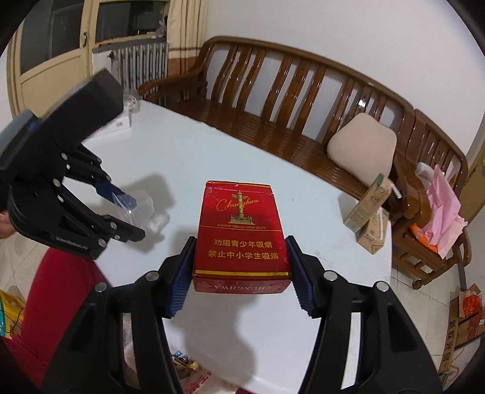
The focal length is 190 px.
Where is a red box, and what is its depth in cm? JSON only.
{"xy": [241, 256], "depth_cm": 9.9}
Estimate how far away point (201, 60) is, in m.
1.186
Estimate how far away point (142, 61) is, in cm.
90.3
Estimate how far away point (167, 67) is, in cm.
109.5
